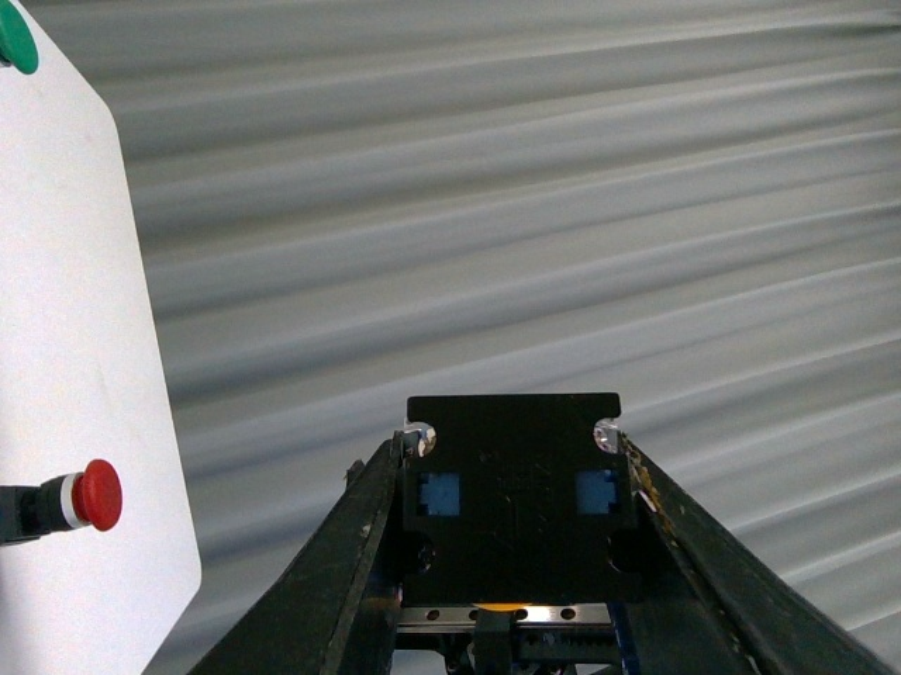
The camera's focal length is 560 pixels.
### the red-capped button broader than 1 cm
yes

